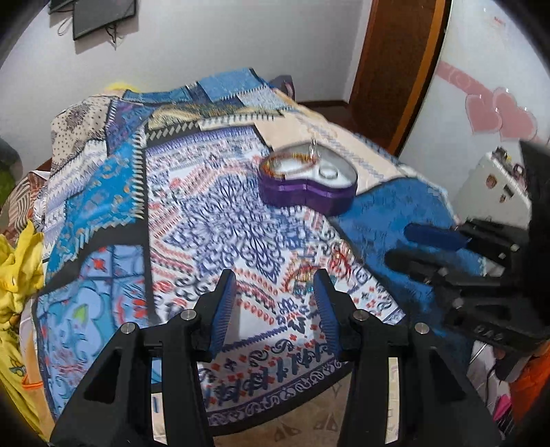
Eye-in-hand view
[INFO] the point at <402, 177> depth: 25.9 centimeters
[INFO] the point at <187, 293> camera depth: 12.8 centimeters
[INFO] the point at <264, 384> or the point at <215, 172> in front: the point at <264, 384>
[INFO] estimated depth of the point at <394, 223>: 19.7 centimeters
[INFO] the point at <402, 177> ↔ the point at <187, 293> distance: 29.6 centimeters
